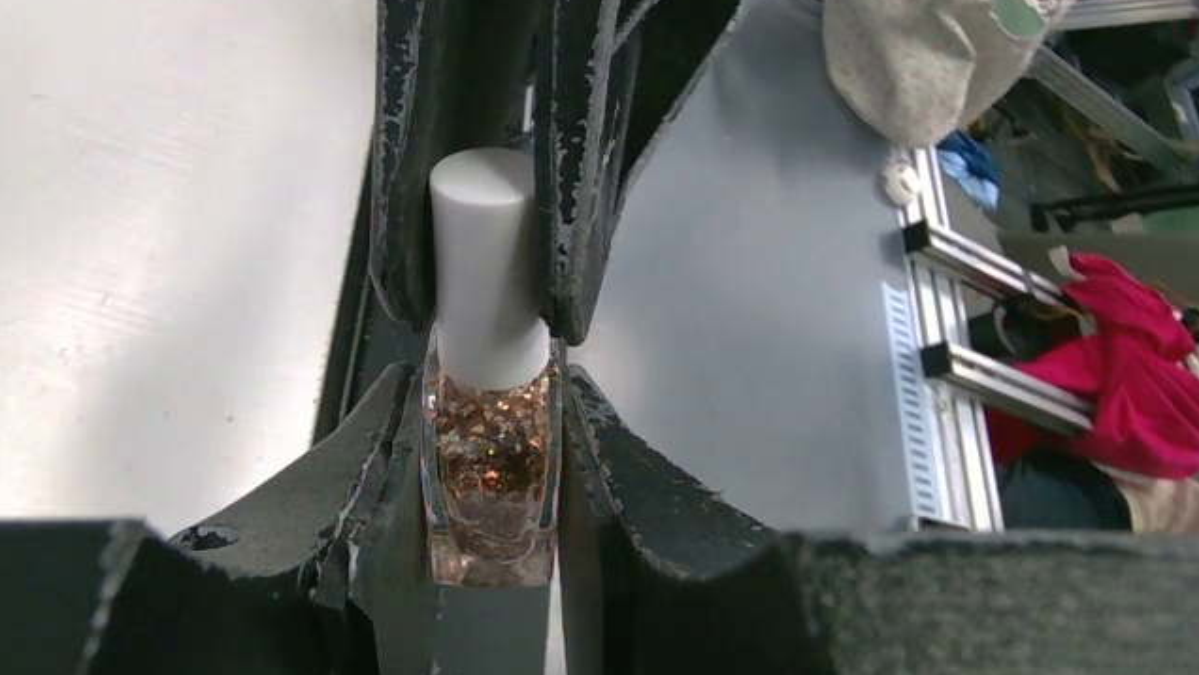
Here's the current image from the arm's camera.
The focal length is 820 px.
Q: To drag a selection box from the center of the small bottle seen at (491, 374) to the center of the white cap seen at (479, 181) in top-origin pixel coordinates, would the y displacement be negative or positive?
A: negative
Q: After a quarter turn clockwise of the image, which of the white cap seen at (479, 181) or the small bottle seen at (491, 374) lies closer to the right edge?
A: the white cap
